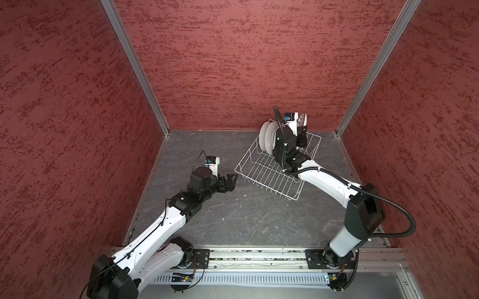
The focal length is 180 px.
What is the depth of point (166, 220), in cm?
50.5
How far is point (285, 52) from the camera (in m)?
0.875
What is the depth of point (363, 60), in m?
0.921
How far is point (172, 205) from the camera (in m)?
0.546
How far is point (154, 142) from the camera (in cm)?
111.7
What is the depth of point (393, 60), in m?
0.846
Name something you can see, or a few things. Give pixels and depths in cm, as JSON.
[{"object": "aluminium mounting rail", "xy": [371, 259], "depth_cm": 77.4}]
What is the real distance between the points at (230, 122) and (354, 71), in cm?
77.1
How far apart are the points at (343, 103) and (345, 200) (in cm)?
83.1
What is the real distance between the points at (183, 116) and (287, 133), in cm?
82.3
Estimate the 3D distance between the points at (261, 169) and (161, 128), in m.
0.738
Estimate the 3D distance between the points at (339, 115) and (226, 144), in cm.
77.2
